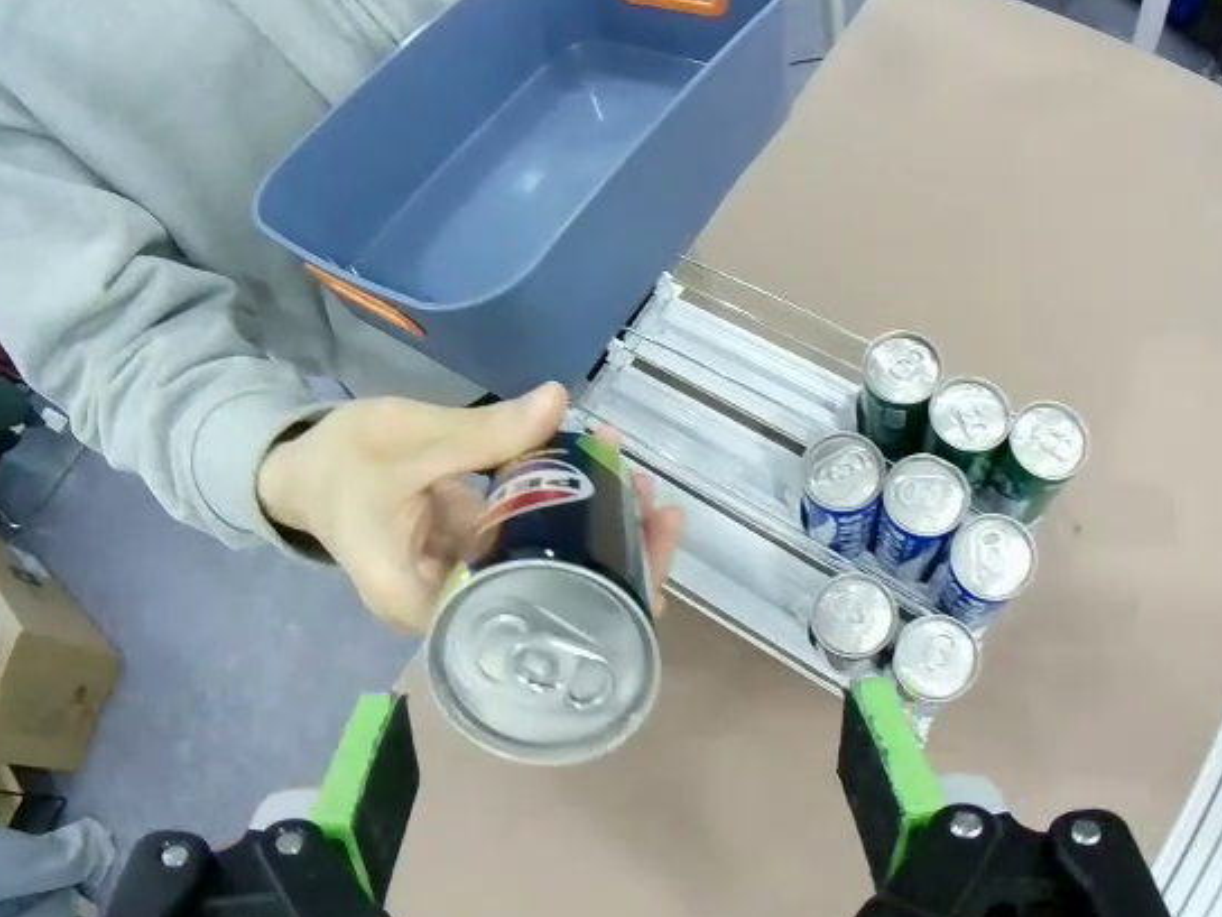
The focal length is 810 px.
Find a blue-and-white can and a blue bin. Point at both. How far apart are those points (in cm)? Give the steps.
Blue-and-white can: pixel (841, 465), depth ≈ 48.3 cm
Blue bin: pixel (498, 196), depth ≈ 50.5 cm
Difference across the image ≈ 27.7 cm
Depth difference = 50.5 - 48.3 = 2.2 cm
Total distance = √(difference across the image² + depth difference²) = √(27.7² + 2.2²) = 27.8 cm
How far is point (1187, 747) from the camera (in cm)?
47.9
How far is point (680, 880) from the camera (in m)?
0.542
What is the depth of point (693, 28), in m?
0.481
